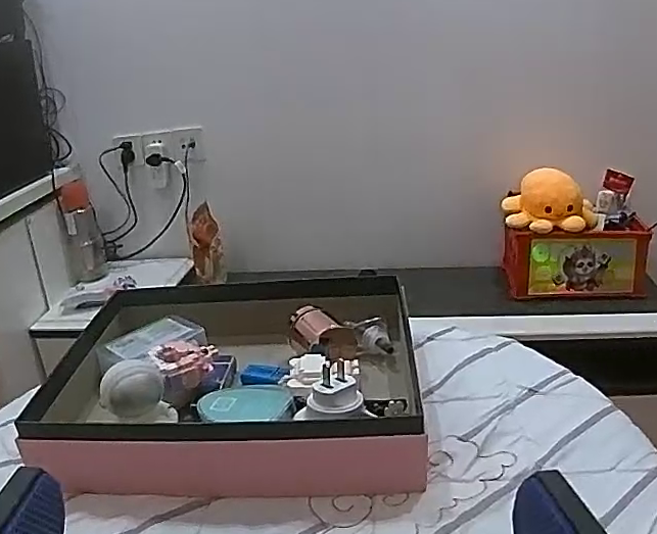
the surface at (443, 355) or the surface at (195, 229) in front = The surface at (443, 355)
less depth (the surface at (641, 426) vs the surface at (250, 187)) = The surface at (641, 426)
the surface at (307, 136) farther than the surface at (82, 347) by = 1.01 m
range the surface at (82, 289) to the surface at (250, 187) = 0.50 m
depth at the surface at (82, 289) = 1.50 m
